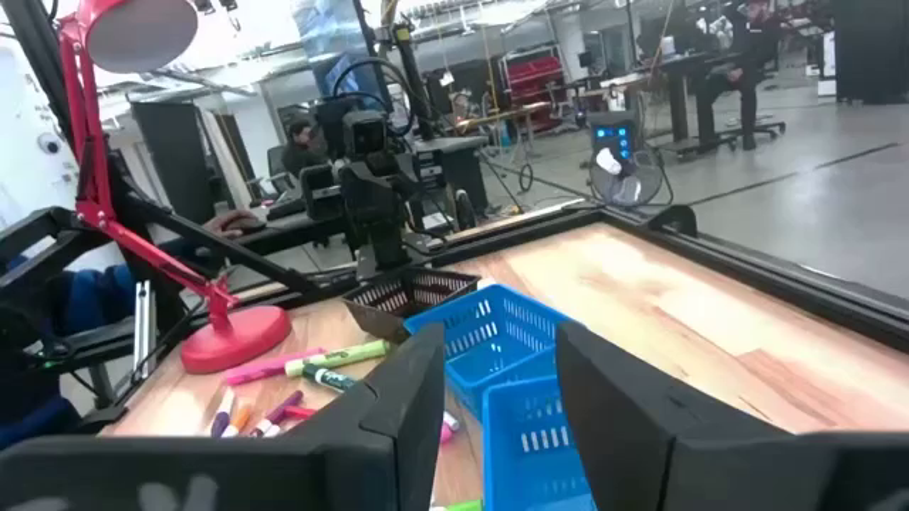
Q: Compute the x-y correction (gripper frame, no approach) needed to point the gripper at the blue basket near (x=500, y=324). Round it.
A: right by 3 cm / down by 18 cm
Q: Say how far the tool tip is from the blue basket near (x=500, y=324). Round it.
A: 39 cm
